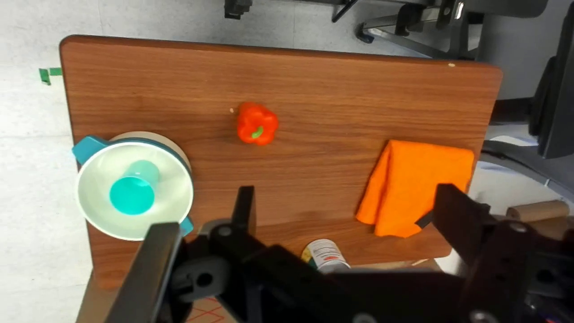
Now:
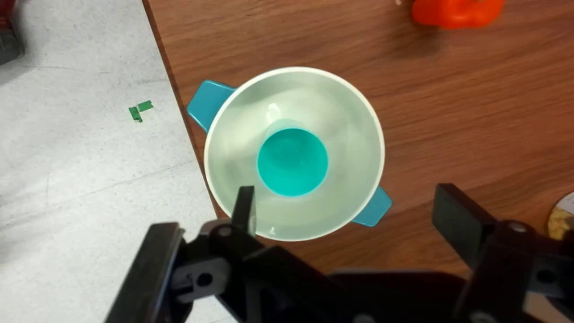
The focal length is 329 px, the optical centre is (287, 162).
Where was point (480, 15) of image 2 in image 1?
[257, 141]
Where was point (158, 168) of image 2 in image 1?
[56, 132]
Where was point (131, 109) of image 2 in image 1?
[41, 70]
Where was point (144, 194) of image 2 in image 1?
[34, 153]
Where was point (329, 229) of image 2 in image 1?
hidden
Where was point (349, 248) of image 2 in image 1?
hidden
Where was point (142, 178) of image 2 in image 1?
[37, 137]
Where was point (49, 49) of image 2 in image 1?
out of view
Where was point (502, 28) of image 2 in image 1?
[289, 140]
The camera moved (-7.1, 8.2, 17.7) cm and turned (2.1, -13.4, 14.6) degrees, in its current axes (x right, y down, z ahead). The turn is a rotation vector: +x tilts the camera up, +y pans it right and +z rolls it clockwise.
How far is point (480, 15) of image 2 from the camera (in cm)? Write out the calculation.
In image 1: (257, 141)
Lens distortion: small
Without the rotation = (257, 141) rotated by (-2.1, 13.4, -14.6) degrees = (331, 151)
Parallax in x = 331 - 480 = -149 px
Pixels from centre = 331 - 287 = 44 px
Depth = (focal length * move right - pixels from centre * move ahead) / parallax = (329 * (-7.1) - 44 * 17.7) / (-149) = (-2335.9 - 778.8) / (-149) = -3114.7 / (-149) = 20.9 cm
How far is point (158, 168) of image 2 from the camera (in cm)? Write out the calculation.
In image 1: (56, 132)
Lens distortion: small
Without the rotation = (56, 132) rotated by (-2.1, 13.4, -14.6) degrees = (157, 190)
Parallax in y = 190 - 168 = 22 px
Pixels from centre = 190 - 162 = 28 px
Depth = (focal length * move down - pixels from centre * move ahead) / parallax = (329 * 8.2 - 28 * 17.7) / 22 = (2697.8 - 495.6) / 22 = 2202.2 / 22 = 100.1 cm
